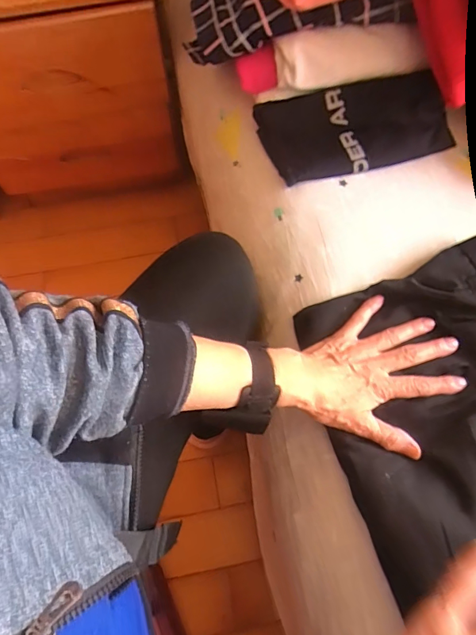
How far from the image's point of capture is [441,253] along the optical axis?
1.564 feet

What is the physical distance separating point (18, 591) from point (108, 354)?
141 mm

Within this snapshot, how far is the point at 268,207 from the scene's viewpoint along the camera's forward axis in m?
0.536

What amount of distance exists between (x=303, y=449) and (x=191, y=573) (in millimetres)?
426

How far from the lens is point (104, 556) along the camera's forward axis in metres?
0.233

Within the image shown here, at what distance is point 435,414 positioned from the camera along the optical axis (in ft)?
1.347

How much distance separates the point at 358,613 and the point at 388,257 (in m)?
0.358

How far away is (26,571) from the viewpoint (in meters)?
0.190

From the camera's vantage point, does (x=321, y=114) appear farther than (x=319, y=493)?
Yes

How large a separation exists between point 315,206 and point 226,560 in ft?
1.938

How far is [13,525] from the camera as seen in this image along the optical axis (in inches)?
7.77

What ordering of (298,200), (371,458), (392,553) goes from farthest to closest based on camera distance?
(298,200)
(371,458)
(392,553)

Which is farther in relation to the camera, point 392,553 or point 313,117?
point 313,117

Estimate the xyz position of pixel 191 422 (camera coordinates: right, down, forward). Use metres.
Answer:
(-0.050, 0.113, 0.464)

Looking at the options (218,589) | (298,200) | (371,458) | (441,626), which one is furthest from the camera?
(218,589)

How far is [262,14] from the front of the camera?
0.508 meters

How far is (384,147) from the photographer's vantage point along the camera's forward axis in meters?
0.535

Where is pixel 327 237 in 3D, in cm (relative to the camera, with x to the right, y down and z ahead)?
(10.4, -9.4, 50.2)

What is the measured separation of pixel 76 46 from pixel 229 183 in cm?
32.6

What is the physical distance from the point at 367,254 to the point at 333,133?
168mm

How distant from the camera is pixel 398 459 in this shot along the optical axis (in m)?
0.400

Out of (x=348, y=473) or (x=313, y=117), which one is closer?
(x=348, y=473)

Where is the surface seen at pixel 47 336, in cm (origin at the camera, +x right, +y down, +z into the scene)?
(-12.2, 1.2, 27.5)
